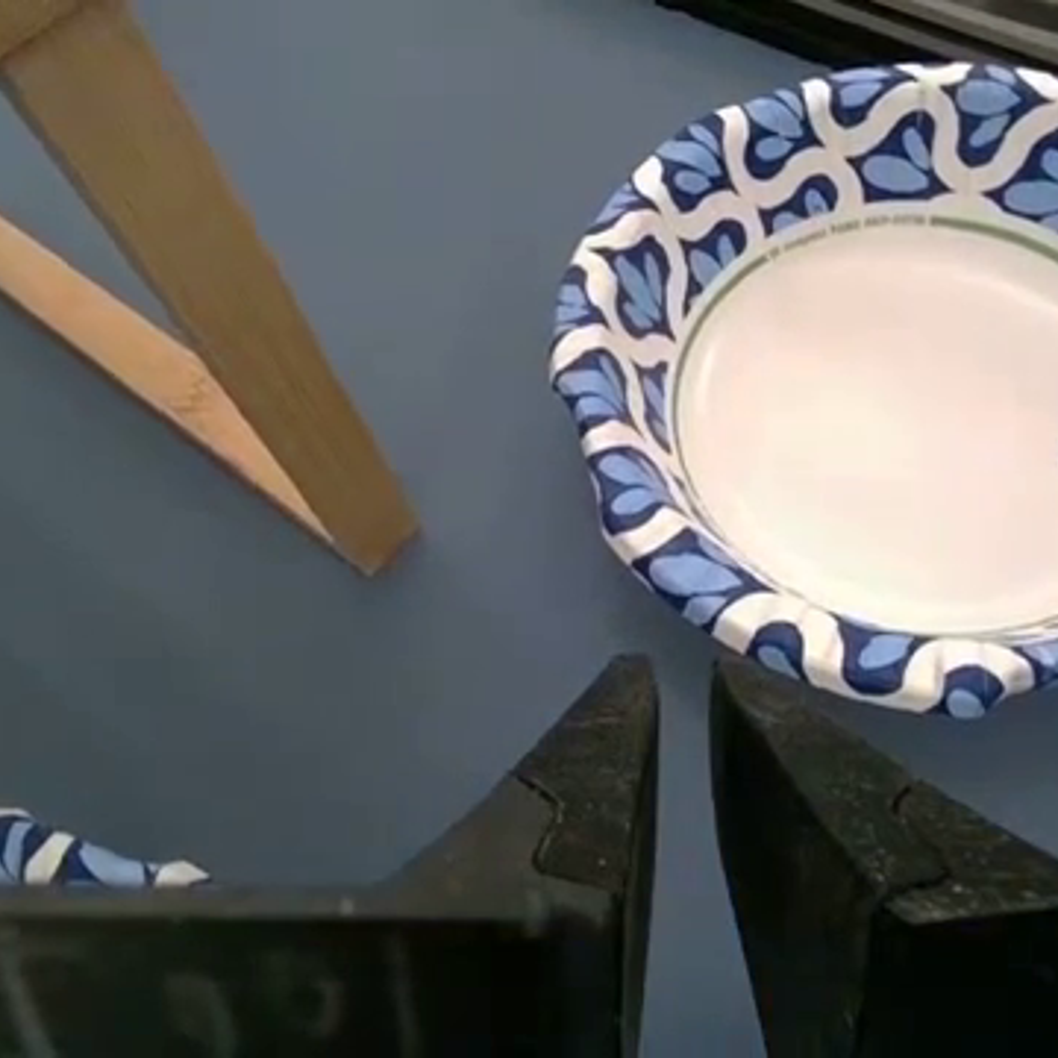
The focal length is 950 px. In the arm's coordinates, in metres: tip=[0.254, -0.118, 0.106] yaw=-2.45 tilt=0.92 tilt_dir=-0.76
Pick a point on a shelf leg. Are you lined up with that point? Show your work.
Shelf leg: pixel (204, 324)
Going straight down, the gripper lands at: (732, 893)
Gap right in the image ≈ -0.086 m
Gap up in the image ≈ 0.079 m
Image right, in the arm's axes = (cos(yaw), sin(yaw)) = (cos(-2.45), sin(-2.45)) = (-0.770, -0.638)
Image up, in the arm's axes = (-sin(yaw), cos(yaw)) = (0.638, -0.770)
Move = gap right × image right + gap up × image up = -0.086 × (-0.770, -0.638) + 0.079 × (0.638, -0.770) = (0.117, -0.006) m
Target = tip + move = (0.254, -0.118) + (0.117, -0.006) = (0.371, -0.124) m
Distance to move = √(0.117² + (-0.006)²) = 0.117 m
Lined up (within 0.02 m)? 0.117 ≥ 0.02, so no
